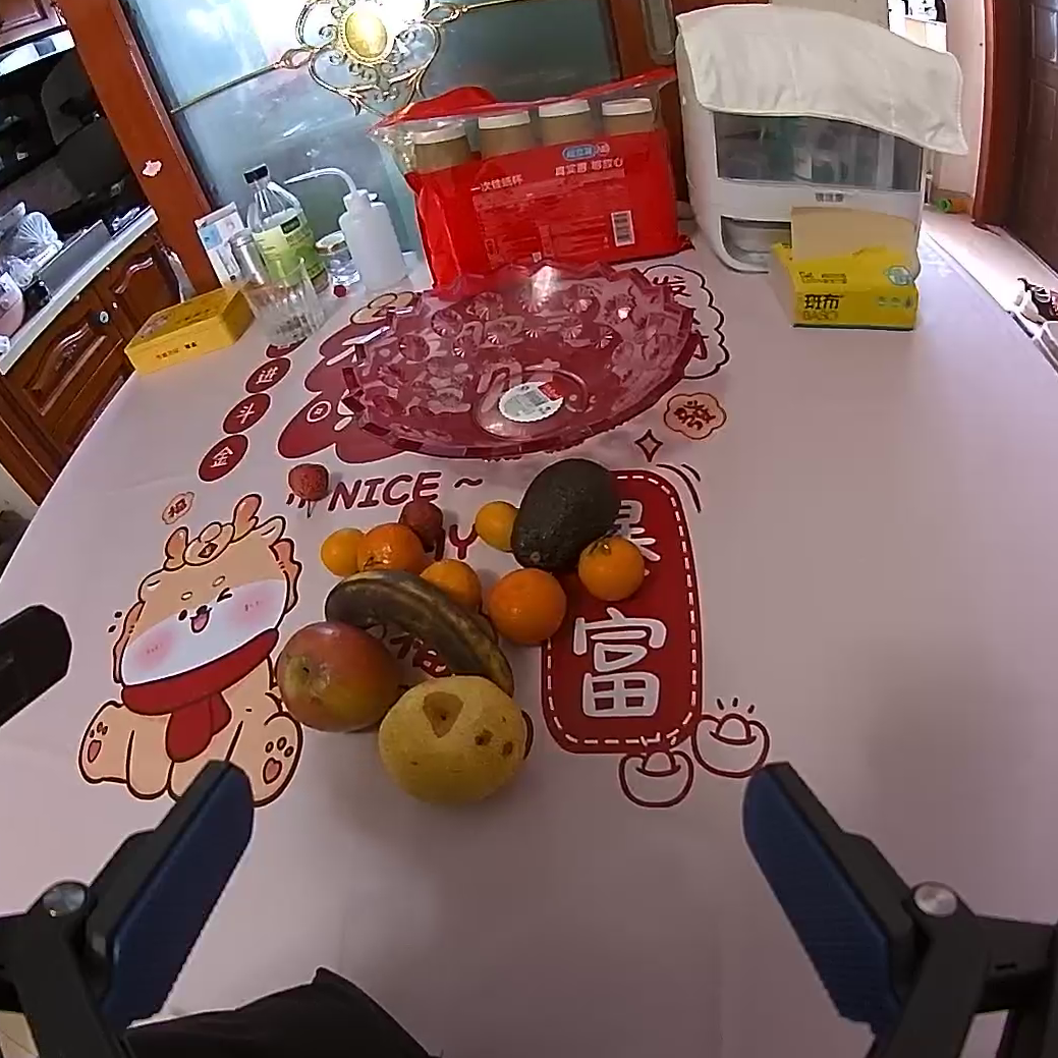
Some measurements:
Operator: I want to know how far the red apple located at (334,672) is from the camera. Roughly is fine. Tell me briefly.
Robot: Approximately 329 mm.
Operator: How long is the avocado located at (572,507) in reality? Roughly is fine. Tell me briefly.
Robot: 79 mm or so.
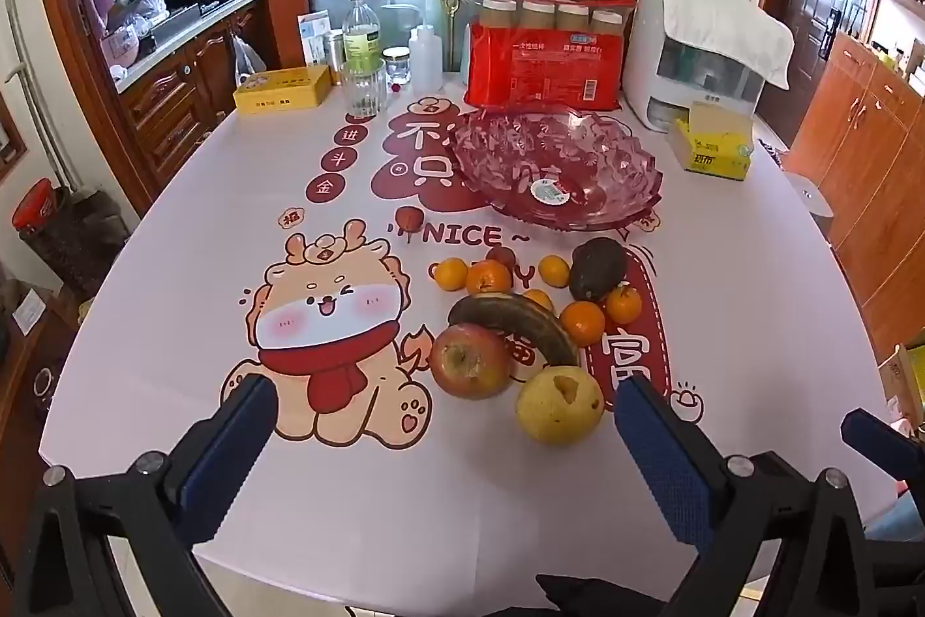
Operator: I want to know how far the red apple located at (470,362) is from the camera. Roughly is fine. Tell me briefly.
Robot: Approximately 316 mm.
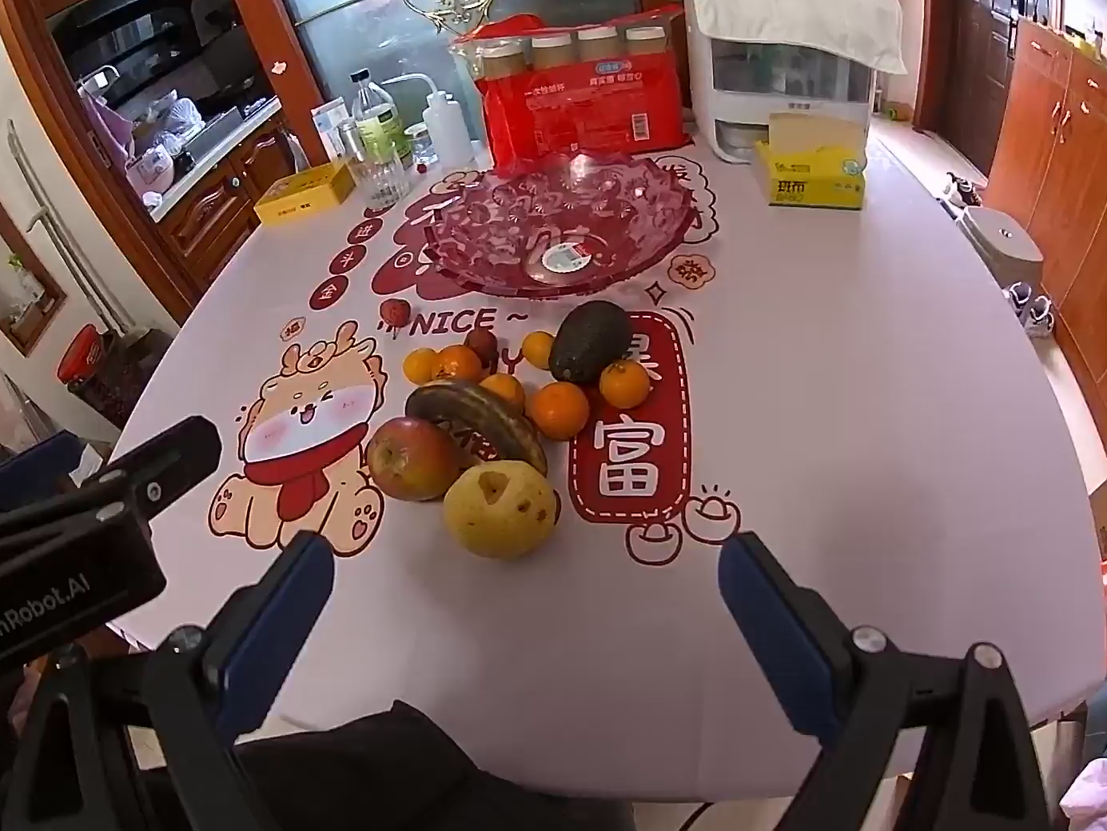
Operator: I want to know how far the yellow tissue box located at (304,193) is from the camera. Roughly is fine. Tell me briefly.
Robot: Approximately 732 mm.
